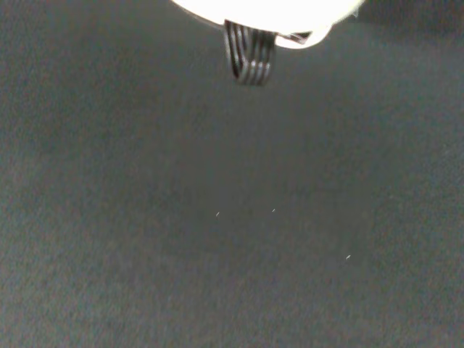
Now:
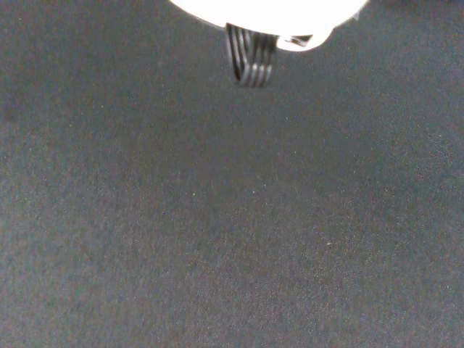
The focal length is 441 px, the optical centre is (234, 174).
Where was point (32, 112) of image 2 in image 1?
[69, 144]
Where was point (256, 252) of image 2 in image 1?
[277, 266]
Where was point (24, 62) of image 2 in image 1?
[61, 100]
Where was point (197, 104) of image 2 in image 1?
[218, 131]
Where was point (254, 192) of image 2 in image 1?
[273, 209]
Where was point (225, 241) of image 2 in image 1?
[248, 256]
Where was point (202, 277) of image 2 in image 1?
[227, 292]
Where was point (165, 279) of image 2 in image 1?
[192, 295]
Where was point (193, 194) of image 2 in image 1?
[217, 213]
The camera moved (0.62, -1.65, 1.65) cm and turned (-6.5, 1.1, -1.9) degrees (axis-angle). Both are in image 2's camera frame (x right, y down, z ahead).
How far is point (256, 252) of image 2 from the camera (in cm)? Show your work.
In image 1: (277, 266)
Lens distortion: small
Corrected for the turn = (277, 266) rotated by (6.5, -1.1, 1.9) degrees = (266, 216)
Parallax in y = 216 − 252 = -36 px
Pixels from centre = 216 − 174 = 42 px
Depth = (focal length × move down − pixels from centre × move ahead) / parallax = (441 × (-1.65) − 42 × 1.65) / (-36) = (-727.65 − 69.3) / (-36) = -796.95 / (-36) = 22.1 cm
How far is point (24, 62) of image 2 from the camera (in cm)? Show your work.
In image 1: (61, 100)
Lens distortion: small
Corrected for the turn = (61, 100) rotated by (6.5, -1.1, 1.9) degrees = (50, 40)
Parallax in x = 50 − 24 = 26 px
Pixels from centre = 50 − 234 = -184 px
Depth = (focal length × move right − pixels from centre × move ahead) / parallax = (441 × 0.62 − (-184) × 1.65) / 26 = (273.42 − (-303.6)) / 26 = 577.02 / 26 = 22.2 cm
